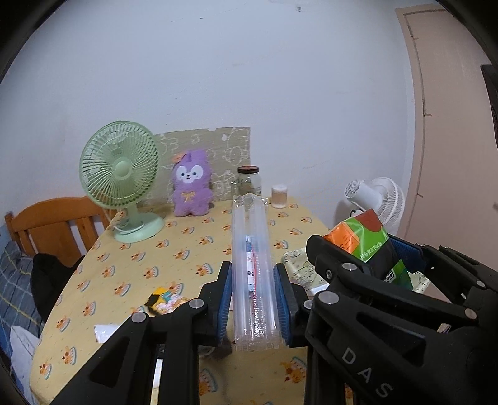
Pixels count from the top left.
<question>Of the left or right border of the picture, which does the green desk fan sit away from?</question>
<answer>Right</answer>
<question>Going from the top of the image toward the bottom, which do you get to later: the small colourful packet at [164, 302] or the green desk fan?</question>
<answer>The small colourful packet</answer>
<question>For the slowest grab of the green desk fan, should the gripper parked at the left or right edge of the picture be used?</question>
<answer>Right</answer>
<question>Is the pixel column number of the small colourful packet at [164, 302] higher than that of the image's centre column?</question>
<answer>No</answer>
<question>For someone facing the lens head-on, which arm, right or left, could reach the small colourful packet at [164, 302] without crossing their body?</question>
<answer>Right</answer>
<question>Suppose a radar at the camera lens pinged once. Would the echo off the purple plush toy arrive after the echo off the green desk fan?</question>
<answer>Yes</answer>
